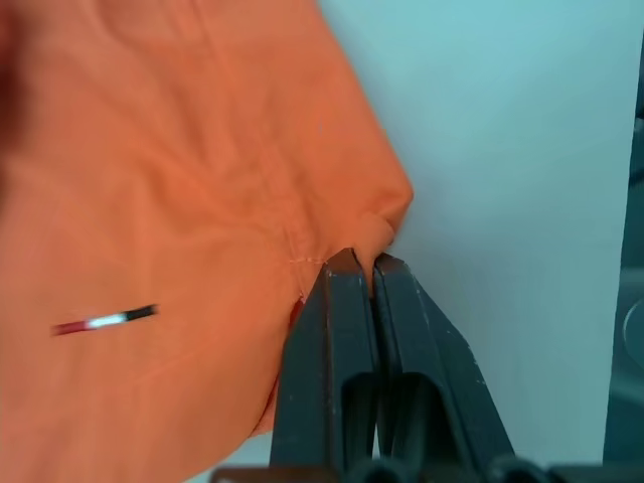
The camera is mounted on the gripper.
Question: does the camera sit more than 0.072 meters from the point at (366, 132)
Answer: yes

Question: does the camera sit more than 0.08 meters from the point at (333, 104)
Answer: yes

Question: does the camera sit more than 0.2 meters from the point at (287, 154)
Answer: no

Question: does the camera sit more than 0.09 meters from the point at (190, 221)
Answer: yes

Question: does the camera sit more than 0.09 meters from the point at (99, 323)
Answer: yes

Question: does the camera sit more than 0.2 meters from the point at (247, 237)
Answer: no

